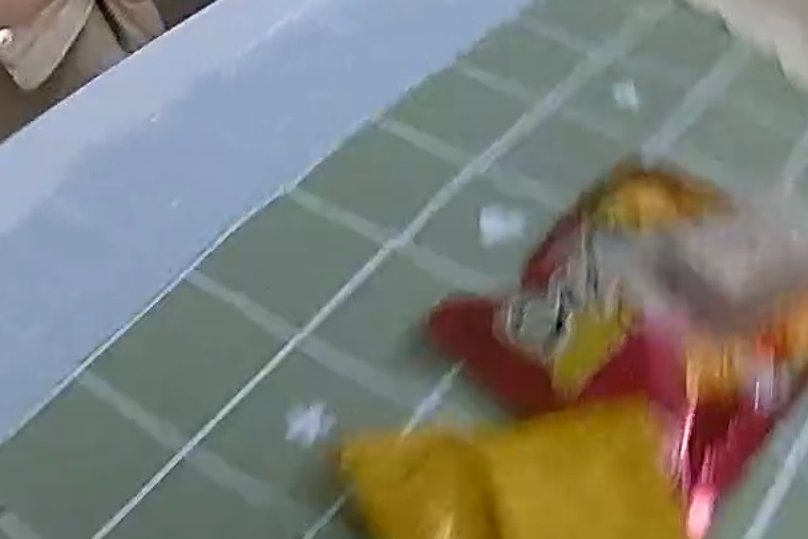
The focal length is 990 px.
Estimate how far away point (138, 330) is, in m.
0.29
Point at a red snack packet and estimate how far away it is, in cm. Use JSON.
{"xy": [695, 302], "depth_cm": 27.8}
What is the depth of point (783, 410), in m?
0.28
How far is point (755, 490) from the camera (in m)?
0.27
